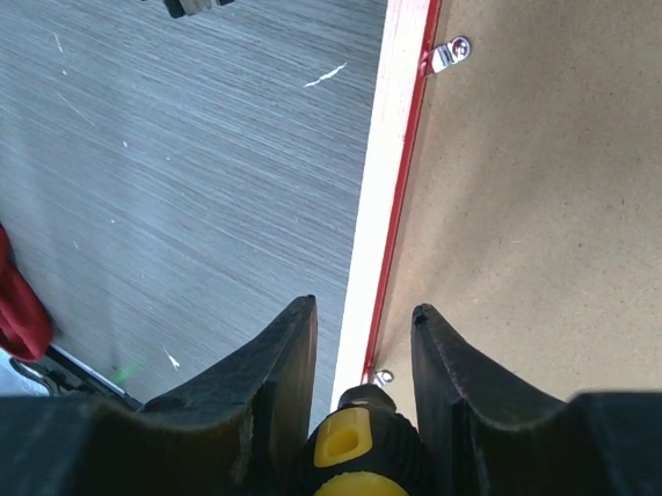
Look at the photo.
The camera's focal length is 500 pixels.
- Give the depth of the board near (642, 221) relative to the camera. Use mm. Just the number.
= 166
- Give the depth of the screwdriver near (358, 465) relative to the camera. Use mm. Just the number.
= 86
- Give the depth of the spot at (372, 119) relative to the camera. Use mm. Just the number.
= 205
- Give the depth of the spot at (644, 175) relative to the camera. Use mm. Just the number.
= 159
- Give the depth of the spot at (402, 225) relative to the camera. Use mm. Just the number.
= 224
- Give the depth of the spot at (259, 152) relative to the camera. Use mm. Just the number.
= 264
